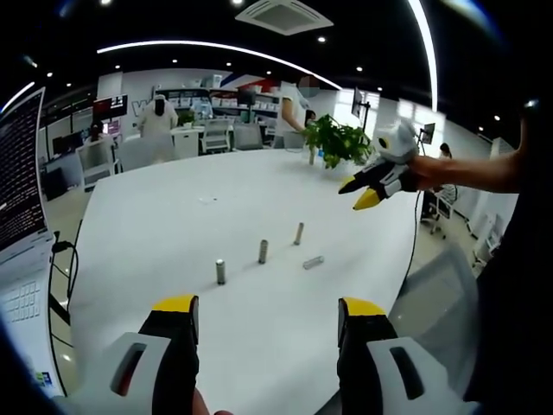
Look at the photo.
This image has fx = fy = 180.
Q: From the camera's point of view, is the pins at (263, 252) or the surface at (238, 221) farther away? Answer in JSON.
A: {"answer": "surface at (238, 221)"}
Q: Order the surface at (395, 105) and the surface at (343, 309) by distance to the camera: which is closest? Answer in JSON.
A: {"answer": "surface at (343, 309)"}
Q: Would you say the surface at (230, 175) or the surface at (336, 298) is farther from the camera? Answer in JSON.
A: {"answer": "surface at (230, 175)"}
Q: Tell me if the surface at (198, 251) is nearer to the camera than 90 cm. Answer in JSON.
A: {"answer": true}
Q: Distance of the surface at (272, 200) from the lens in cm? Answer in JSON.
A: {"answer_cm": 63.0}
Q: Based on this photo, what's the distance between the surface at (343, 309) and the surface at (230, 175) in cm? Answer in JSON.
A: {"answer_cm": 78.0}
